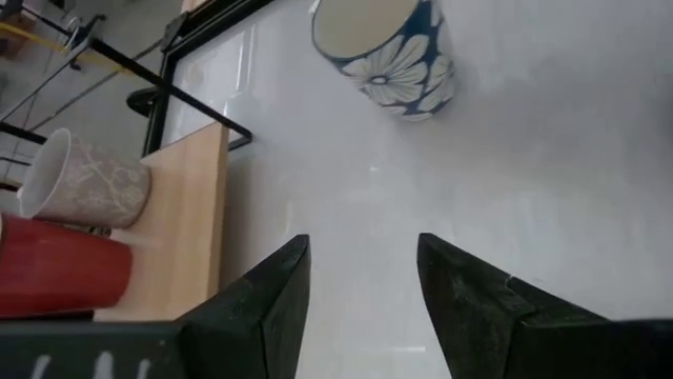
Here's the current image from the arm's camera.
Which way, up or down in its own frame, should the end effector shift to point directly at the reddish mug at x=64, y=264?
down
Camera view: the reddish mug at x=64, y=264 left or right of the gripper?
left
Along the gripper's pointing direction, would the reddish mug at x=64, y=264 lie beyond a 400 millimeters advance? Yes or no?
no
